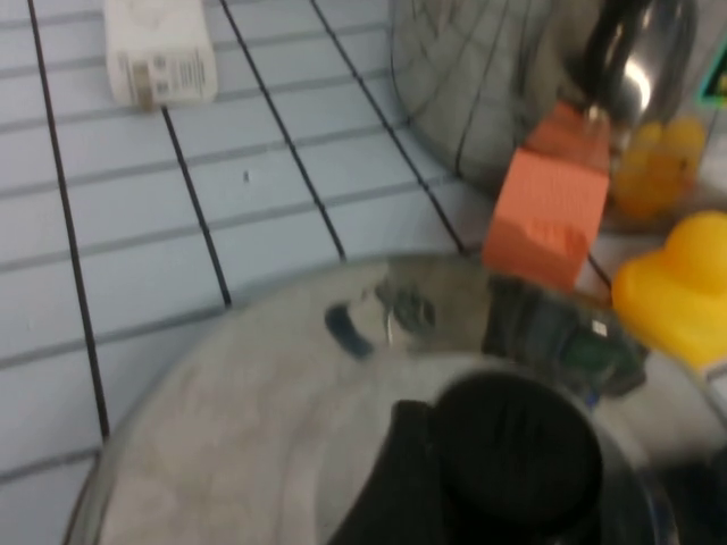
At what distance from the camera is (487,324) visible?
23.2cm

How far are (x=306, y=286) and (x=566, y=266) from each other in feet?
0.302

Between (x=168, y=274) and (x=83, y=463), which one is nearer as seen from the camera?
(x=83, y=463)

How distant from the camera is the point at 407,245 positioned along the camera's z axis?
27.6 cm

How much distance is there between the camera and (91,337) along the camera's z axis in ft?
0.762

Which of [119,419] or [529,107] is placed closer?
[119,419]

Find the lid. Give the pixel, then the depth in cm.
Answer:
(249, 419), 20.8 cm

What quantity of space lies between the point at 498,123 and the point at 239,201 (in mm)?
110

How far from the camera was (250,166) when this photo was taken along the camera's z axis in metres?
0.298

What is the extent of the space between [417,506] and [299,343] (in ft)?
0.487

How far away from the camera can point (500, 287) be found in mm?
235

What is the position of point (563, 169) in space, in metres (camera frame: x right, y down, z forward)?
(0.077, -0.042, 0.260)

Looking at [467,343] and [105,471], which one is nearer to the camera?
[105,471]

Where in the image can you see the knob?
(516, 453)

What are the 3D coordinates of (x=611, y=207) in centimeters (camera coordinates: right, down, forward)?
(10.3, -3.0, 28.1)

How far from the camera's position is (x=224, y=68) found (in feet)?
1.128

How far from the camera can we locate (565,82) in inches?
9.75

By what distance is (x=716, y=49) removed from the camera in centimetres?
22.4

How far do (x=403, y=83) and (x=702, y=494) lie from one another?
211 mm
